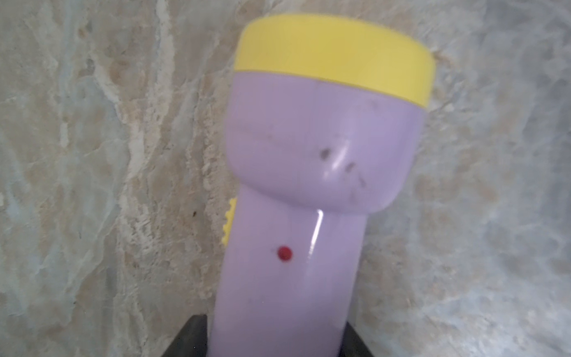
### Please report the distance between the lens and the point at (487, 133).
~3.2 in

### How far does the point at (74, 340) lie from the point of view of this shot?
~4.9 in

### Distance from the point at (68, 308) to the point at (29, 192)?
~2.1 in

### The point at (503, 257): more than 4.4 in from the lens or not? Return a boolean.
false

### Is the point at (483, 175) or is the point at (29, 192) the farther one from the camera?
the point at (29, 192)

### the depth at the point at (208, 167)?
~3.9 in

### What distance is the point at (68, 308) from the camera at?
~4.8 in

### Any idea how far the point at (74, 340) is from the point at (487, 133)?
~7.1 in

